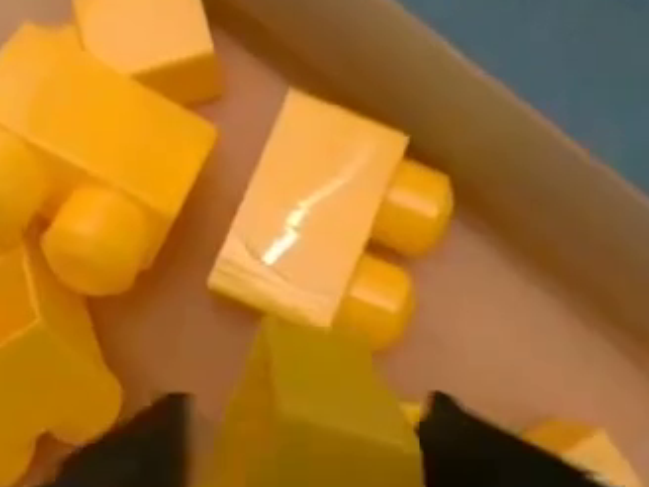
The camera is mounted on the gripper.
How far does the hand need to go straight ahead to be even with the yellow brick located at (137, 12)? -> 127 mm more.
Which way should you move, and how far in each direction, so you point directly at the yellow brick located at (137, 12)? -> 45 mm left and 72 mm up, roughly.
